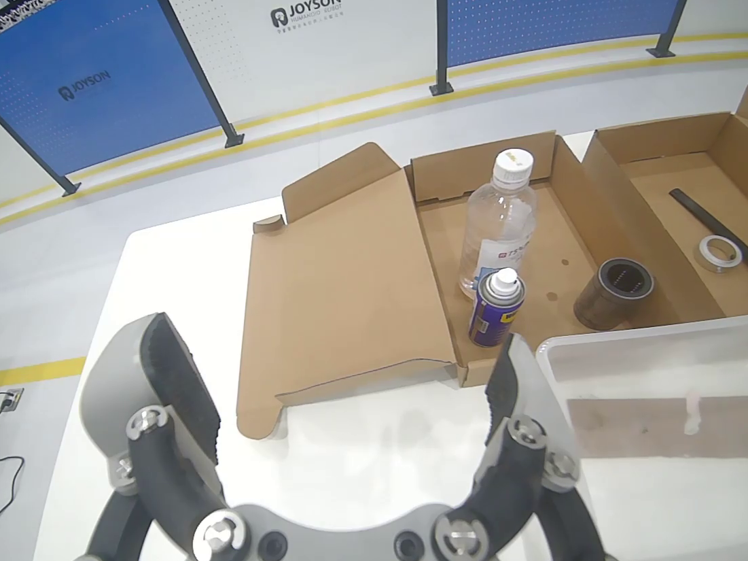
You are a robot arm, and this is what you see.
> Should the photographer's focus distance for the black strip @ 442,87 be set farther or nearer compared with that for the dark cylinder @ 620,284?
Farther.
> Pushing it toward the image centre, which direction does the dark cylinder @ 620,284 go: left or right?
Left.
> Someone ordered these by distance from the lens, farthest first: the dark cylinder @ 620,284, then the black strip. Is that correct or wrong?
Wrong.
